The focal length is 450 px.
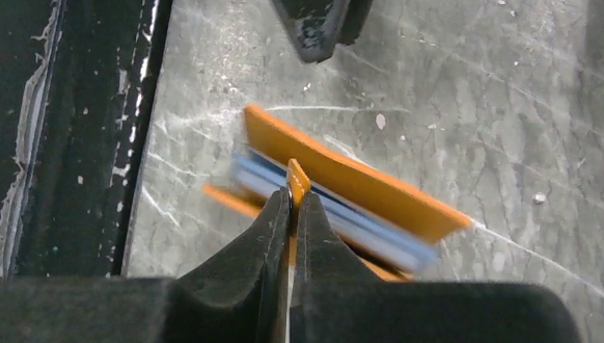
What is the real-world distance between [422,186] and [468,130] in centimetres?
4.0

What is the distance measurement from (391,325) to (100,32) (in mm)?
293

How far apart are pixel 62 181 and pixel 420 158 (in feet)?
0.692

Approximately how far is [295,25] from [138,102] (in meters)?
0.143

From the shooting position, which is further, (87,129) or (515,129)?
(87,129)

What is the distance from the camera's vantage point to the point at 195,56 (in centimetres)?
26.8

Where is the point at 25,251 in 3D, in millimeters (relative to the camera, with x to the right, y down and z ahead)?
(-164, 47, 273)

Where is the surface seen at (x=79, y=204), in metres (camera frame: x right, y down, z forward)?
(-0.132, 0.019, 0.271)

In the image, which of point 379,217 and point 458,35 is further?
point 458,35

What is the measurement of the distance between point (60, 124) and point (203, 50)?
9.8 cm

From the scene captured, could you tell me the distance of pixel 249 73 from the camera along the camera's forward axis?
0.864 ft

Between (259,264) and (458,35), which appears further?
(458,35)

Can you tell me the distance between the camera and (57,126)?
10.82 inches

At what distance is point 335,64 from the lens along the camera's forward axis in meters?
0.257

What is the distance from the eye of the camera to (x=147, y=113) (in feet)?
0.885

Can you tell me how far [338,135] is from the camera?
0.836ft

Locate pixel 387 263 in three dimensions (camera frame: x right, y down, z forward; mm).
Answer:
(35, 37, 184)

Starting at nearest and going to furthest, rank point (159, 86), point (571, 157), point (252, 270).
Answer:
point (252, 270), point (571, 157), point (159, 86)

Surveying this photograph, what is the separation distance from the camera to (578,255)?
0.236 metres

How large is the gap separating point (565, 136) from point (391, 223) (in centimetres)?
12.6

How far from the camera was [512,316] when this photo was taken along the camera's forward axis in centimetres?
3.2

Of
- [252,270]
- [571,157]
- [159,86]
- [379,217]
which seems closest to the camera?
[252,270]

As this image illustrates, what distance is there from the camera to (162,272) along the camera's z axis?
26.3 centimetres
